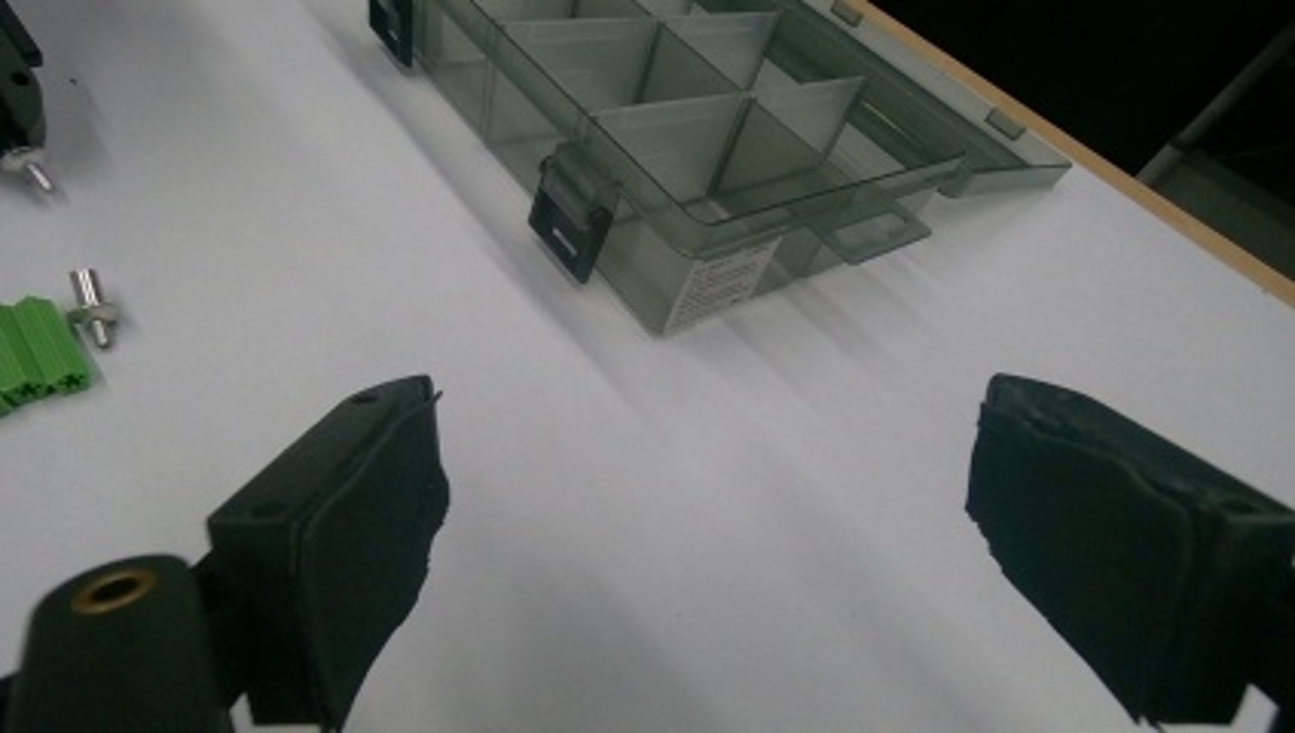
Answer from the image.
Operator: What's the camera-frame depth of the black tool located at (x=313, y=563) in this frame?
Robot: 6.9 cm
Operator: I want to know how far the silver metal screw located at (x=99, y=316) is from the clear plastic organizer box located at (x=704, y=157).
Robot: 16.7 cm
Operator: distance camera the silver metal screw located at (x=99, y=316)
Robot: 14.2 cm
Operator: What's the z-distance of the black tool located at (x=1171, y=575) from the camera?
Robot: 7.2 cm
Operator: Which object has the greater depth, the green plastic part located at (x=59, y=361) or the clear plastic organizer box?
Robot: The clear plastic organizer box
